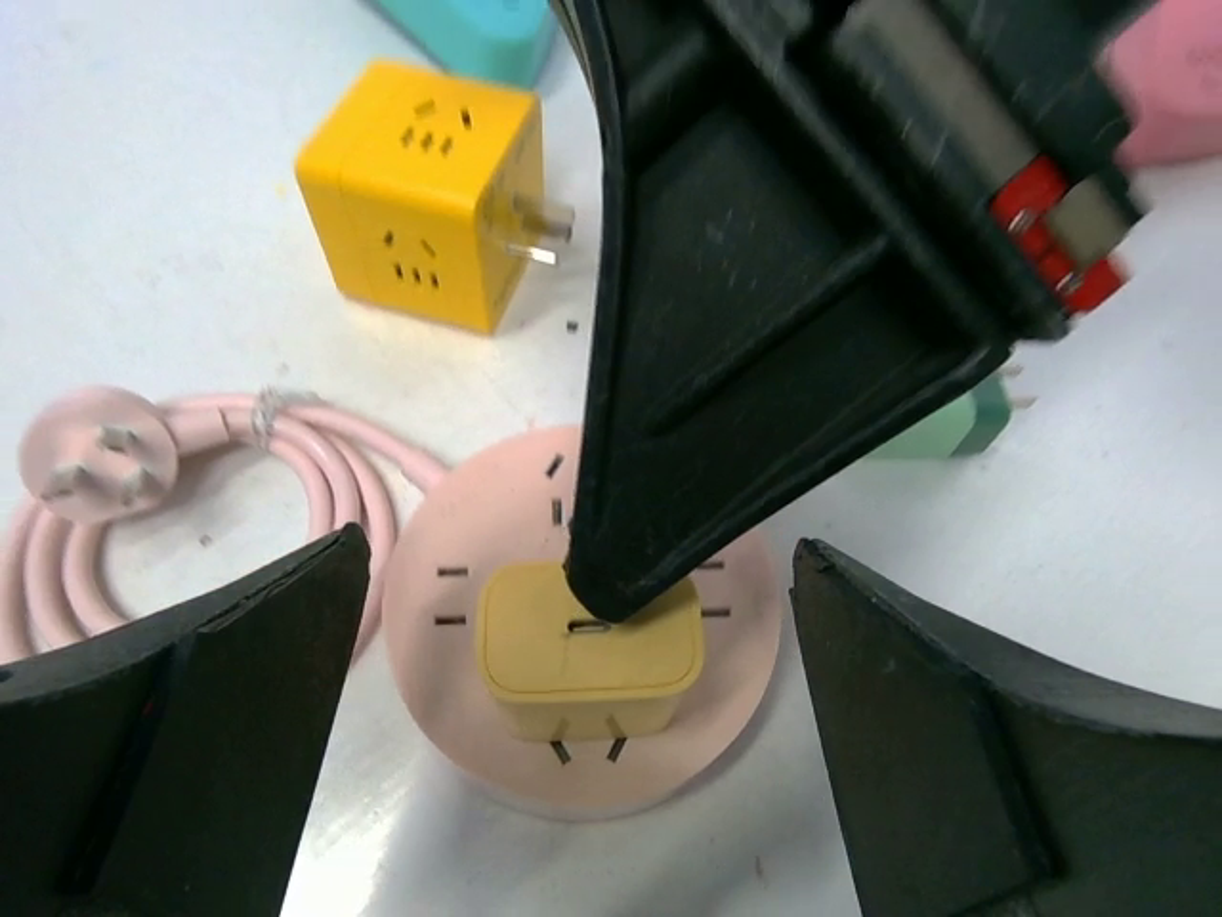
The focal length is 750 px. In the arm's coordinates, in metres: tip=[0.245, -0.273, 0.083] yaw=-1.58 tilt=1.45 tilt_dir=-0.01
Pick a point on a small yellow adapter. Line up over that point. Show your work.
Small yellow adapter: pixel (569, 677)
Where the gripper would land: (578, 552)
Error right in the image ≈ -0.001 m
Error up in the image ≈ -0.025 m
Image right, in the arm's axes = (cos(yaw), sin(yaw)) = (cos(-1.58), sin(-1.58)) = (-0.009, -1.000)
Image up, in the arm's axes = (-sin(yaw), cos(yaw)) = (1.000, -0.009)
Move = error right · image right + error up · image up = -0.001 · (-0.009, -1.000) + (-0.025) · (1.000, -0.009) = (-0.025, 0.001) m
New position = tip + move = (0.245, -0.273) + (-0.025, 0.001) = (0.220, -0.272) m
Length of the move = √((-0.025)² + 0.001²) = 0.025 m
Lined up already (within 0.02 m)? 0.025 ≥ 0.02, so no
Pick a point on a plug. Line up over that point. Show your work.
Plug: pixel (422, 170)
Where the gripper would land: (578, 552)
Error right in the image ≈ -0.050 m
Error up in the image ≈ 0.123 m
Image right, in the arm's axes = (cos(yaw), sin(yaw)) = (cos(-1.58), sin(-1.58)) = (-0.009, -1.000)
Image up, in the arm's axes = (-sin(yaw), cos(yaw)) = (1.000, -0.009)
Move = error right · image right + error up · image up = -0.050 · (-0.009, -1.000) + 0.123 · (1.000, -0.009) = (0.123, 0.049) m
New position = tip + move = (0.245, -0.273) + (0.123, 0.049) = (0.368, -0.224) m
Length of the move = √(0.123² + 0.049²) = 0.132 m
Lined up already (within 0.02 m)? 0.132 ≥ 0.02, so no
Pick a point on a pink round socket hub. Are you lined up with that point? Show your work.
Pink round socket hub: pixel (499, 511)
Where the gripper would land: (578, 552)
Error right in the image ≈ -0.021 m
Error up in the image ≈ 0.030 m
Image right, in the arm's axes = (cos(yaw), sin(yaw)) = (cos(-1.58), sin(-1.58)) = (-0.009, -1.000)
Image up, in the arm's axes = (-sin(yaw), cos(yaw)) = (1.000, -0.009)
Move = error right · image right + error up · image up = -0.021 · (-0.009, -1.000) + 0.030 · (1.000, -0.009) = (0.030, 0.021) m
New position = tip + move = (0.245, -0.273) + (0.030, 0.021) = (0.275, -0.252) m
Length of the move = √(0.030² + 0.021²) = 0.037 m
Lined up (within 0.02 m)? 0.037 ≥ 0.02, so no
